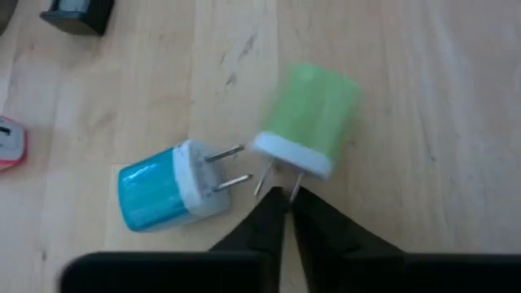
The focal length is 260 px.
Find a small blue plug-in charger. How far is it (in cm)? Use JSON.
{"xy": [172, 186], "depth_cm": 9.5}
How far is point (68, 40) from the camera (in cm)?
16.9
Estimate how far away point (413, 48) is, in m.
0.109
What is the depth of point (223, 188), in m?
0.110
